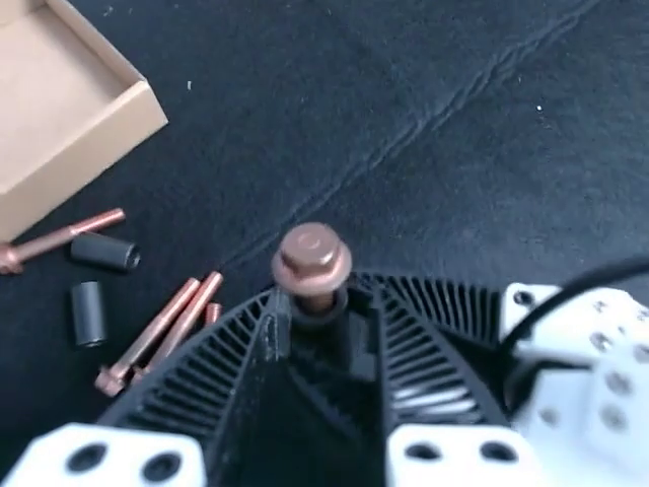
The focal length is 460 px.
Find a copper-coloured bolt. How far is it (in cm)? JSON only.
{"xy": [311, 261], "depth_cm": 10.9}
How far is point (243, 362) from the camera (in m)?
0.10
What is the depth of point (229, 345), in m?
0.10
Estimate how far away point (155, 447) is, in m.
0.07
